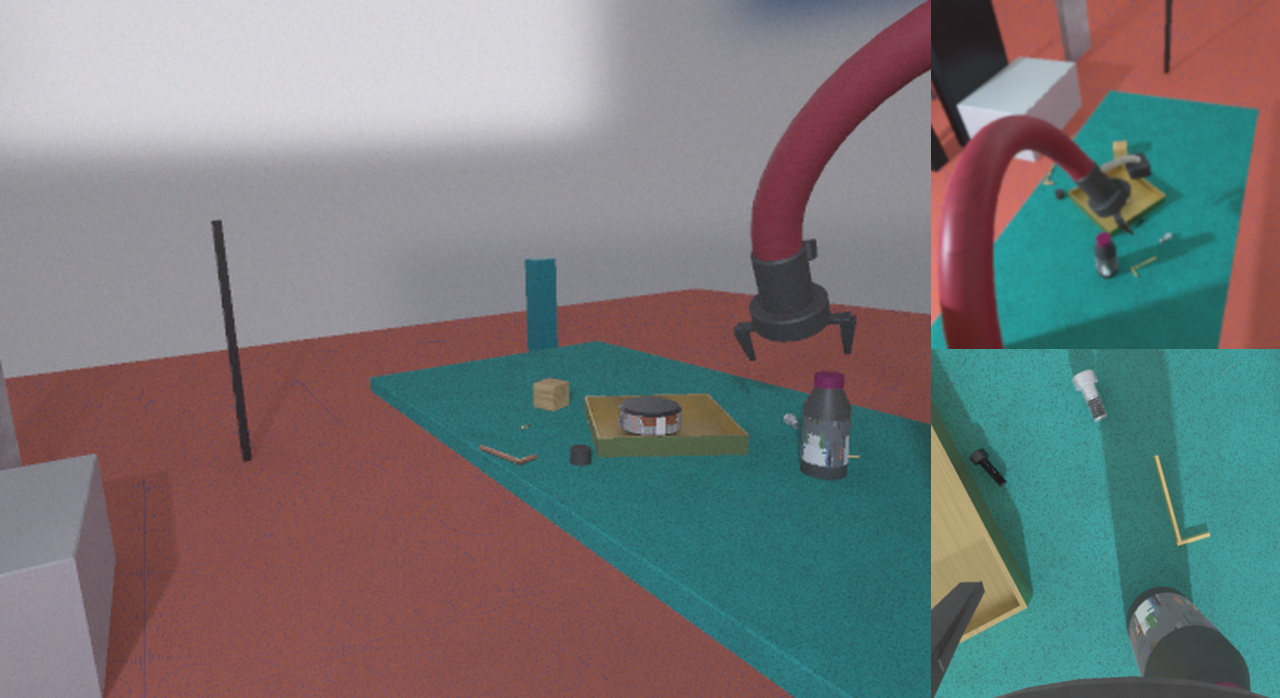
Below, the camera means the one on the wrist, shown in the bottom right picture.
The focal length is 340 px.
Query: Side offset from my fingertips to the bottle? Use a full sentence.
Result: Measured left/right from the fingertips, the bottle sits 2.2 centimetres right.
Query: How far does the bolt near (x=987, y=466) sit from the gripper fingertips? Use a full sentence.
Result: The gap from the gripper tips to the bolt near (x=987, y=466) is around 14.4 centimetres.
Query: What's the horizontal offset of the hex key from the tool tip in this view? Use a full sentence.
Result: For the fingers to line up with the hex key, the hand should shift 2.6 centimetres right.
Query: How far is it, along the gripper's heading, from the fingertips to the bottle? Use a full sentence.
Result: The remaining forward travel before the fingers are even with the bottle is 2.1 centimetres.
Query: how far do the fingers have to go forward to get to the hex key
Use a full sentence.
Result: The forward distance from the fingertips along the approach axis to the hex key is 11.6 centimetres.
